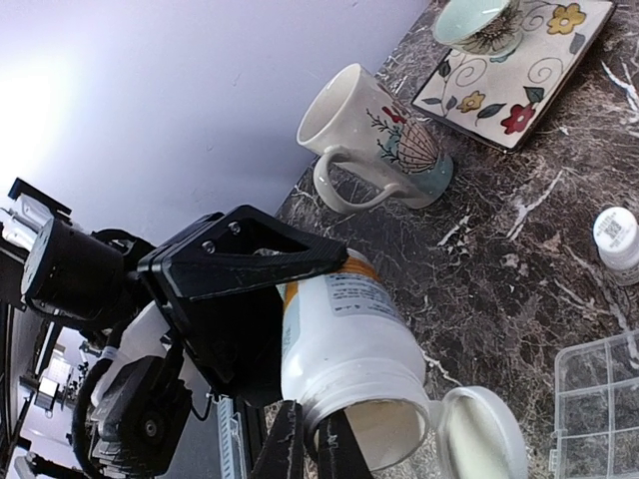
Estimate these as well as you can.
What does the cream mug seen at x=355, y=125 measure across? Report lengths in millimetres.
The real-world width of the cream mug seen at x=355, y=125 is close to 152 millimetres.
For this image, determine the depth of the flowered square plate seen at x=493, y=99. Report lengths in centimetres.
The flowered square plate seen at x=493, y=99 has a depth from the camera of 29.2 centimetres.
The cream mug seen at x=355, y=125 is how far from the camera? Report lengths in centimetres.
From the viewpoint of this photo, the cream mug seen at x=355, y=125 is 26.2 centimetres away.
